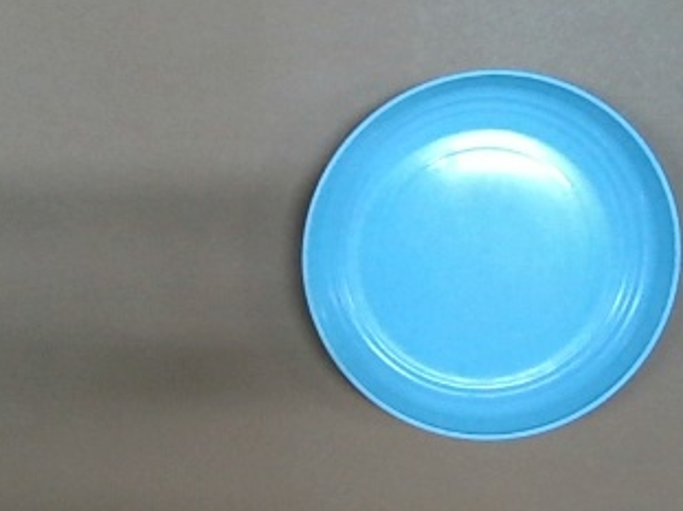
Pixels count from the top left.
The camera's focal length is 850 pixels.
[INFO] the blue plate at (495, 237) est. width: 19.6 cm
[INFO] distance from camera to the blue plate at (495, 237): 46.1 cm
